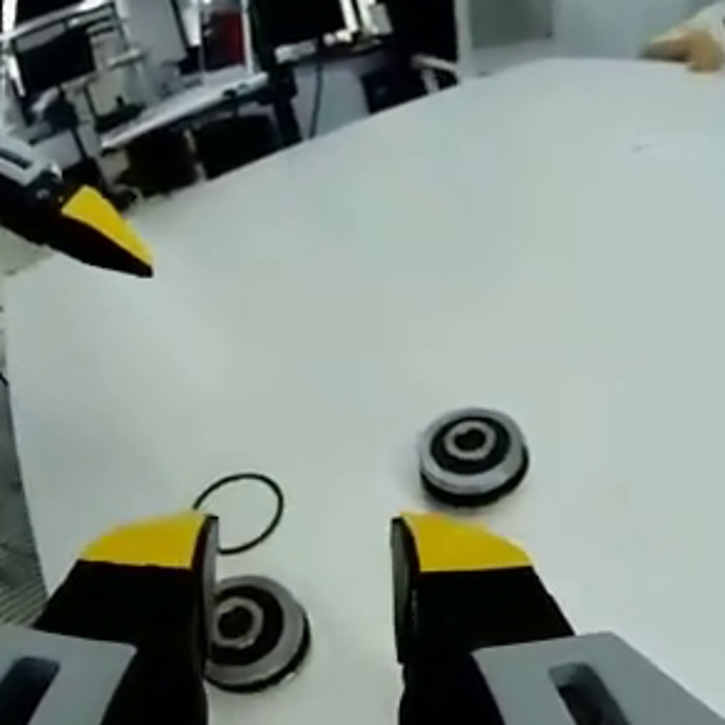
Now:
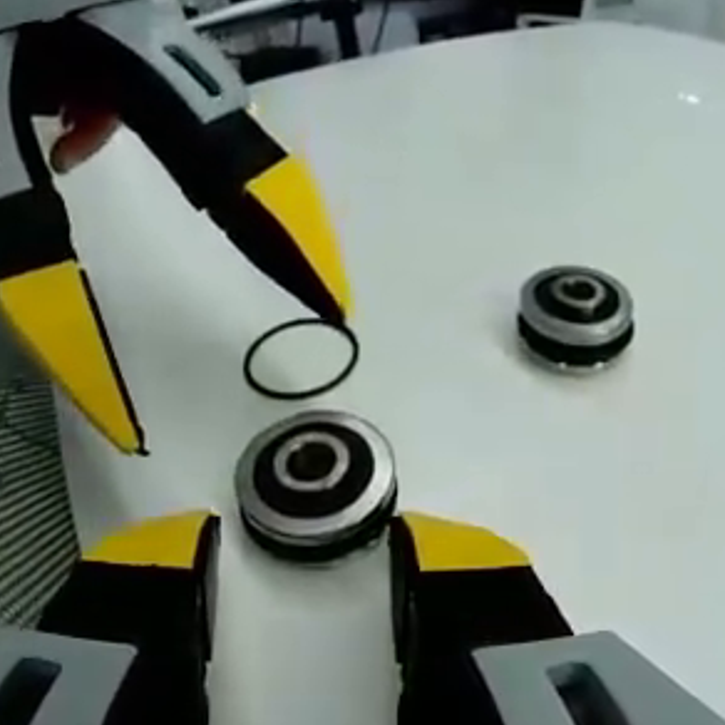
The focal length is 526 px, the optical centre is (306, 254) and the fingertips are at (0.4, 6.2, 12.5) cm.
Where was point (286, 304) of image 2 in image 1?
[219, 454]
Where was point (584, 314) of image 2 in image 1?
[477, 463]
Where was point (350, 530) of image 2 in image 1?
[272, 672]
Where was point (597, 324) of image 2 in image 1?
[490, 470]
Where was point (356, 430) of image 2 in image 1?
[272, 593]
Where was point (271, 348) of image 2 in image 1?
[212, 502]
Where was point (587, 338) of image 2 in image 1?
[482, 486]
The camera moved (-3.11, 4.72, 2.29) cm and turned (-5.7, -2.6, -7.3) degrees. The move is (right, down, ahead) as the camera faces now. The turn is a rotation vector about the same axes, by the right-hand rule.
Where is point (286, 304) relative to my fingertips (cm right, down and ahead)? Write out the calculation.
In image 1: (219, 454)
Lens distortion: too large to triangulate
Depth by eye ≈ 22.1 cm
Right of the camera = (x − centre x) × depth ÷ focal length = (286 − 306) × 22.1 ÷ 526 = -0.8 cm
Down from the camera = (y − centre y) × depth ÷ focal length = (304 − 254) × 22.1 ÷ 526 = 2.1 cm
From the fingertips = (right, down, depth) − fingertips = (-0.8, 2.1, 22.1) − (0.4, 6.2, 12.5) = (-1.2, -4.1, 9.6) cm
Between the fingers? no
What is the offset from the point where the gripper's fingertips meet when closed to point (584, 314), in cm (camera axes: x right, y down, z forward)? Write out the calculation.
In image 1: (477, 463)
Lens distortion: too large to triangulate
Depth by eye ≈ 15.6 cm
Right of the camera ≈ 9.2 cm
Down from the camera ≈ 2.0 cm
From the fingertips = (right, down, depth) − fingertips = (9.2, 2.0, 15.6) − (0.4, 6.2, 12.5) = (8.8, -4.2, 3.1) cm
Between the fingers? no
